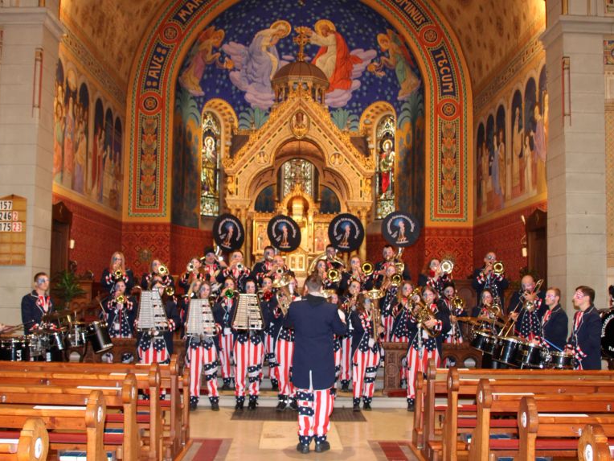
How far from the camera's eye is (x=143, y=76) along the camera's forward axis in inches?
802

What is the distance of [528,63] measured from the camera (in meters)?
16.0

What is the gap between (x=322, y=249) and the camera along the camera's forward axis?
21.5 meters

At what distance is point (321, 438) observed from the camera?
7.59 meters

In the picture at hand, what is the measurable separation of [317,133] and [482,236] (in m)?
5.70

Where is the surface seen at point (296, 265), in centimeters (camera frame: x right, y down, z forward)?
(-30, 103, 2105)

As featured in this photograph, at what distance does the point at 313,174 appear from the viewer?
80.5 ft

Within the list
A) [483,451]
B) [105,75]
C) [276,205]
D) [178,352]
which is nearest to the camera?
[483,451]

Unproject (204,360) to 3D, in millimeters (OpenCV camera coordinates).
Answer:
(-1455, 1849, 10007)

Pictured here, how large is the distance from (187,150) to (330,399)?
15.3m

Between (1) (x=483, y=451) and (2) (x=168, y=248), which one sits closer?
(1) (x=483, y=451)

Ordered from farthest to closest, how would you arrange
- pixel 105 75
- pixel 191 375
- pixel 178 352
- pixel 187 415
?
pixel 105 75
pixel 178 352
pixel 191 375
pixel 187 415

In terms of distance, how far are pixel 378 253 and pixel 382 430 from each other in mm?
14164

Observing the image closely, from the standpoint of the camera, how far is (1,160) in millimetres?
12384

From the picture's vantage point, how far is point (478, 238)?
64.8 feet

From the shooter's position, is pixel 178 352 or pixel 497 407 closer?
pixel 497 407

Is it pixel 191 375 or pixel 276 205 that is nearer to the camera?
pixel 191 375

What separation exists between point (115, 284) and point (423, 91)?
13007 mm

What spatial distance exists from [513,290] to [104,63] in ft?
37.5

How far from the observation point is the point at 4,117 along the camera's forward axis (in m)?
12.5

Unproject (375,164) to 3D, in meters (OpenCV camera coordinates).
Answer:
(2.28, -2.18, 23.30)

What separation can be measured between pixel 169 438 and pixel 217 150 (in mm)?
17234

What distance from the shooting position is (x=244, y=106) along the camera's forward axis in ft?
77.0
